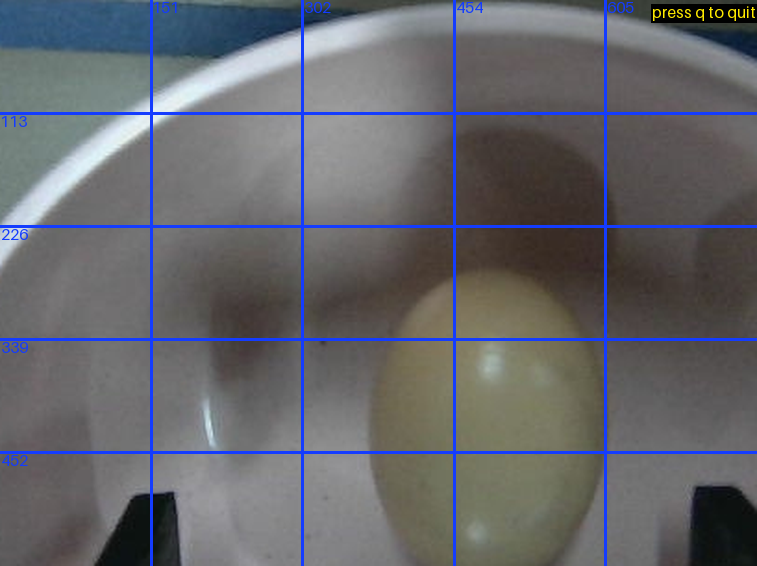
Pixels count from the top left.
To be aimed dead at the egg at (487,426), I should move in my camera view up.
